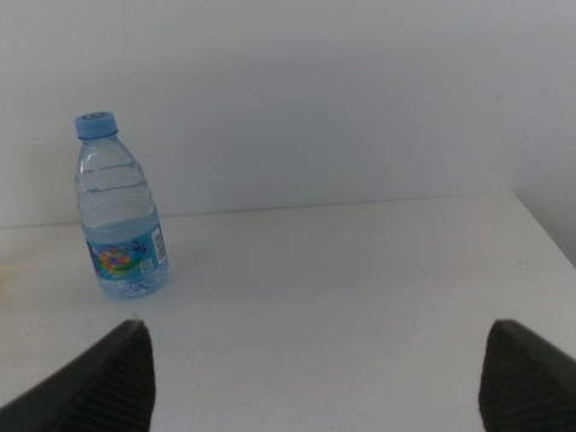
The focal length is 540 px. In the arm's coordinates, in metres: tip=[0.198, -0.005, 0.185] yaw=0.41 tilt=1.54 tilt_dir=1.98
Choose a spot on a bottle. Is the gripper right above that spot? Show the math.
Bottle: pixel (117, 205)
Spot straight below the gripper: below the picture
Offset right in the picture ≈ -0.164 m
Offset up in the picture ≈ 0.344 m
Picture right, in the arm's axes = (cos(yaw), sin(yaw)) = (cos(0.41), sin(0.41)) = (0.917, 0.399)
Picture up, in the arm's axes = (-sin(yaw), cos(yaw)) = (-0.399, 0.917)
Move = offset right * picture right + offset up * picture up = -0.164 * (0.917, 0.399) + 0.344 * (-0.399, 0.917) = (-0.288, 0.250) m
Target = tip + move = (0.198, -0.005) + (-0.288, 0.250) = (-0.090, 0.245) m
Distance to move = sqrt((-0.288)^2 + 0.250^2) = 0.381 m
Lined up (within 0.02 m)? 0.381 >= 0.02, so no
